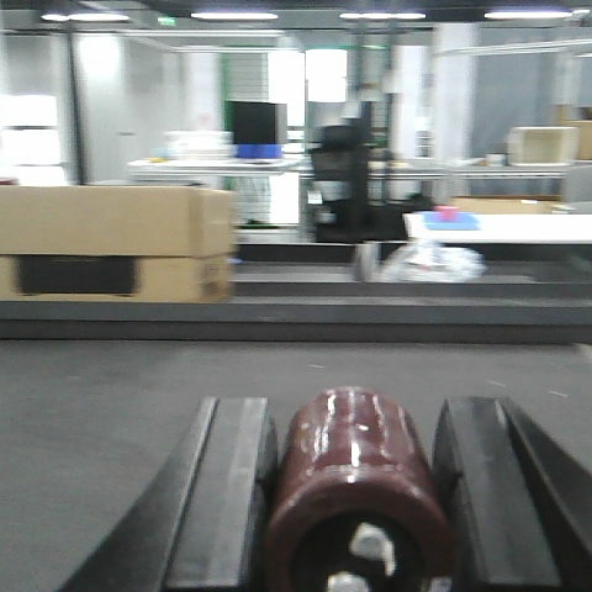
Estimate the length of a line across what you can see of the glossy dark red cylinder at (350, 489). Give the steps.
Real size ≈ 2.3 cm
Opposite edges: (276, 489), (434, 489)
Apparent size = 434 - 276 = 158 px
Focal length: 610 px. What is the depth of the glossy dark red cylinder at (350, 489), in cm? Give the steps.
Distance = focal length · real size / apparent size = 610 · 2.3 / 158 = 8.9 cm
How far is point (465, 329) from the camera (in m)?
1.096
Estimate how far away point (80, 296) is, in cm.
112.8
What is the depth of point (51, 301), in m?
1.111
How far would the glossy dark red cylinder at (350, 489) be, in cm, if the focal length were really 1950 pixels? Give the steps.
Distance = focal length · real size / apparent size = 1950 · 2.3 / 158 = 28.4 cm
